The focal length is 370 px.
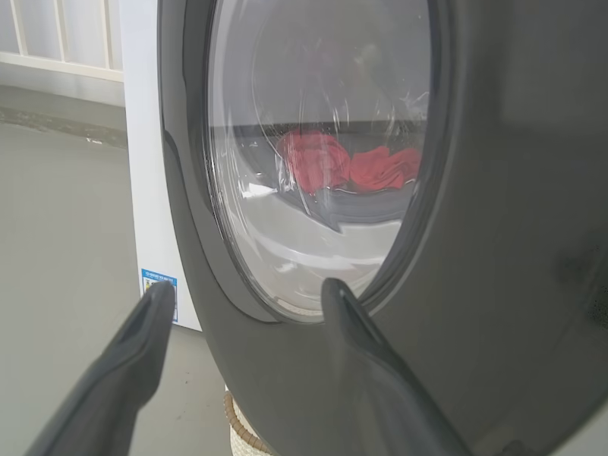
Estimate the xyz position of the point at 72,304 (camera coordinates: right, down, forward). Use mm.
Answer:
(-442, 146, 641)

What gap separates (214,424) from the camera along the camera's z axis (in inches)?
21.28

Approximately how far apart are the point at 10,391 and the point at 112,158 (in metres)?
0.81

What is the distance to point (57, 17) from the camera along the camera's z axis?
38.56 inches

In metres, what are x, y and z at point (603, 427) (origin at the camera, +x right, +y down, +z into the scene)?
(0.598, 0.400, 0.767)

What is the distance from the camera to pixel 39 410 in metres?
0.47

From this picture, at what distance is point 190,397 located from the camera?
1.854ft

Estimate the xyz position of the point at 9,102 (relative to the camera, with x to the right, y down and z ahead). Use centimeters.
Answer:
(-94.2, -41.4, 107.3)

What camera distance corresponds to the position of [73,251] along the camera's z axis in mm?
750

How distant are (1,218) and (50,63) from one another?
560 millimetres

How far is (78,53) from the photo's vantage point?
41.00 inches

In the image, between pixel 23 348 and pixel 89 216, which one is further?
pixel 89 216

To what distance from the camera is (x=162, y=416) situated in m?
0.53

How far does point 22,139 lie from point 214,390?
1062 millimetres

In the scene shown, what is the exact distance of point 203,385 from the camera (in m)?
0.59

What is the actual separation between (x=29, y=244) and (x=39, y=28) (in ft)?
2.37

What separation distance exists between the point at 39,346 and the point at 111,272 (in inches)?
8.39

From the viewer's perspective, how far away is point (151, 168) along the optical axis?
0.49 metres

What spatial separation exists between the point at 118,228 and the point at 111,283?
0.635 ft
